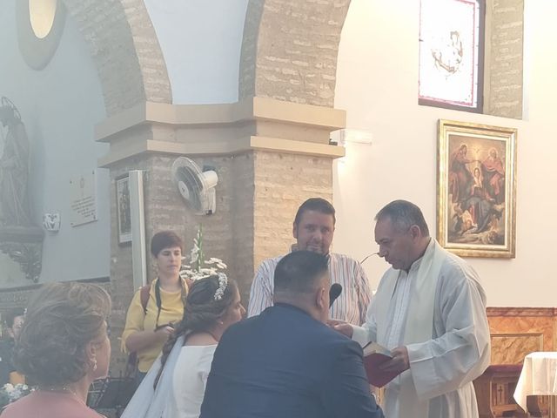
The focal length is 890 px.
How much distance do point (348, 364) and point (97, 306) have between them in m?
0.78

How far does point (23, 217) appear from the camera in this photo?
37.5 feet

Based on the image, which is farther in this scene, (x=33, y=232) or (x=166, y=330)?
(x=33, y=232)

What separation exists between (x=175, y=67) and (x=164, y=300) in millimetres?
2732

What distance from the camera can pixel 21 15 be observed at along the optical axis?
1177 cm

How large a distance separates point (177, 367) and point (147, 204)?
4.36m

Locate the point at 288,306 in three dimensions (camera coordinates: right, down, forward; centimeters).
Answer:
(3, 32, 291)

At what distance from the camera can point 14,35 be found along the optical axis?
12.2 metres

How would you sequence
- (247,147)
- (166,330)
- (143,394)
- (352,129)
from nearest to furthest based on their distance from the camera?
1. (143,394)
2. (166,330)
3. (247,147)
4. (352,129)

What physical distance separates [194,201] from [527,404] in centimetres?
441

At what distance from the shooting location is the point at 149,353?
603cm

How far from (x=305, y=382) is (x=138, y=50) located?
5797mm

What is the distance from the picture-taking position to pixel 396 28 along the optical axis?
9.57 meters

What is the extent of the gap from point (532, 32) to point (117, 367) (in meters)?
6.36

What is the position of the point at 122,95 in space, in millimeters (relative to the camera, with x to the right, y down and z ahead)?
(-1481, -1077, 8422)

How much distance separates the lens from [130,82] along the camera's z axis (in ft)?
27.0

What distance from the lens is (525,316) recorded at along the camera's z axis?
10.4 meters

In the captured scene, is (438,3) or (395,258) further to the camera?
(438,3)

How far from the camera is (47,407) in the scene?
2369 mm

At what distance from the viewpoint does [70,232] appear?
411 inches

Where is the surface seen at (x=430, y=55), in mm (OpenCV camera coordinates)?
(1768, -1789, 10344)

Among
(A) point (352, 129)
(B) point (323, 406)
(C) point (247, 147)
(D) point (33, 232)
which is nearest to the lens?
(B) point (323, 406)

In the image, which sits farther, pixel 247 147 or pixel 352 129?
pixel 352 129
